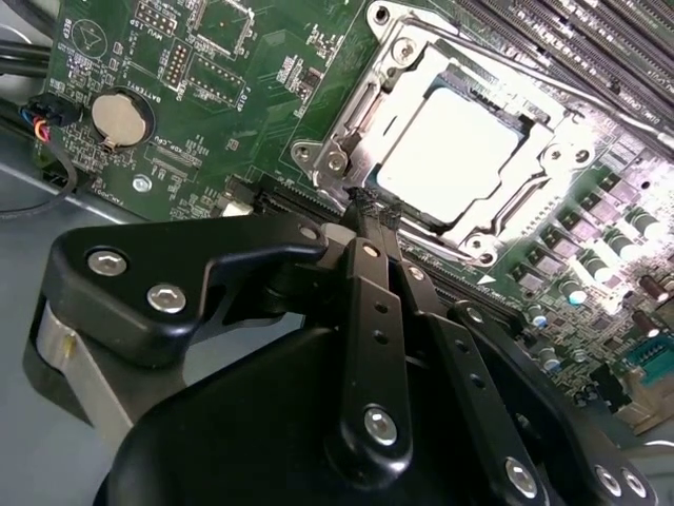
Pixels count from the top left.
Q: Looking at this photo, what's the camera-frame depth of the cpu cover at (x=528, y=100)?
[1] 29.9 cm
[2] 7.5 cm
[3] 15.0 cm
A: 3
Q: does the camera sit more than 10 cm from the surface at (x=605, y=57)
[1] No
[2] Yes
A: 2
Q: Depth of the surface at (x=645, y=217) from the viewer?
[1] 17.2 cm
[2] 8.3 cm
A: 1
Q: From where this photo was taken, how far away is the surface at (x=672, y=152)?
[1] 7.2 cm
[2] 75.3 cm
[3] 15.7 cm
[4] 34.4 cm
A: 3
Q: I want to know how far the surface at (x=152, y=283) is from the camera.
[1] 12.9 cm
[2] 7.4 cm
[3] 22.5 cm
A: 2
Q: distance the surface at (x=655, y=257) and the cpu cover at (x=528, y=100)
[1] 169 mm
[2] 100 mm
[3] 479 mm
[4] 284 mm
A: 2
